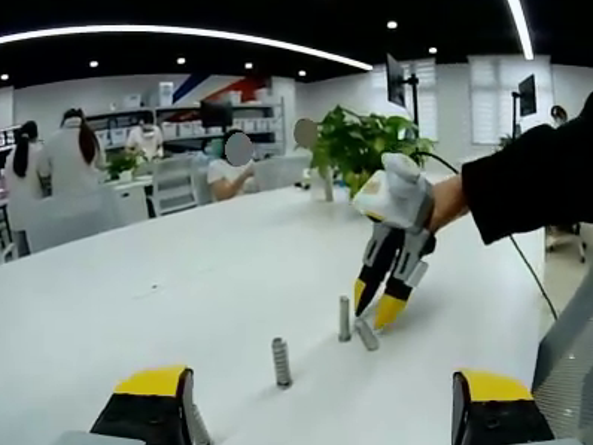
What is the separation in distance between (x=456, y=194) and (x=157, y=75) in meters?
6.280

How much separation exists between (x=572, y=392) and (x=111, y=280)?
2.546ft

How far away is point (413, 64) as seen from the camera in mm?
5366

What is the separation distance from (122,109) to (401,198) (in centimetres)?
573.6

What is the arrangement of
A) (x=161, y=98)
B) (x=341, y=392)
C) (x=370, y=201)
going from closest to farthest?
1. (x=341, y=392)
2. (x=370, y=201)
3. (x=161, y=98)

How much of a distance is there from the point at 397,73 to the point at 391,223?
2250 mm

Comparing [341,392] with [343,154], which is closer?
[341,392]

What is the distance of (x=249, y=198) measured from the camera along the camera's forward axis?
1.397 metres

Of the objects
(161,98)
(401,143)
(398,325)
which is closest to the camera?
(398,325)

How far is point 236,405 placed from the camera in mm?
272

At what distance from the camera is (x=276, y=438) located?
0.752 ft

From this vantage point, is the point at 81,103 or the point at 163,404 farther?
the point at 81,103

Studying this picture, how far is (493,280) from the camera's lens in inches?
18.28

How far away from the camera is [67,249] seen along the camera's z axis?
83.8 cm

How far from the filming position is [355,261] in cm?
61.7

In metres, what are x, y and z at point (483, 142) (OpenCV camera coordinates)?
(3.250, -1.448, 4.694)

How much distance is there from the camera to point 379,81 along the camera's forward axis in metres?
5.660

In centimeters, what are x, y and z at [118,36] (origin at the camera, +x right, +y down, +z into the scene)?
(-281.6, -283.3, 363.9)

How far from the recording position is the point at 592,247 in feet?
7.391

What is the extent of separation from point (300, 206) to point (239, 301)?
2.322 feet

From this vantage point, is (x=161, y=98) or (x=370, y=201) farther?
(x=161, y=98)

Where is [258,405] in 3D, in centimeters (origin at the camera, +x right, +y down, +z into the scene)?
(-4.1, 17.9, 27.1)

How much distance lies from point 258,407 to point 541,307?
420mm
